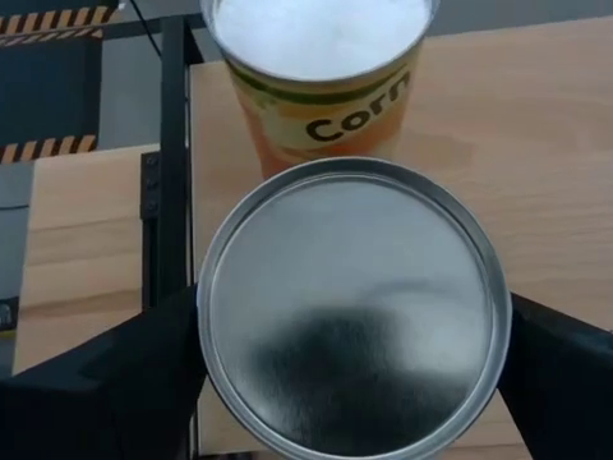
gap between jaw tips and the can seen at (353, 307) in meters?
0.022 metres
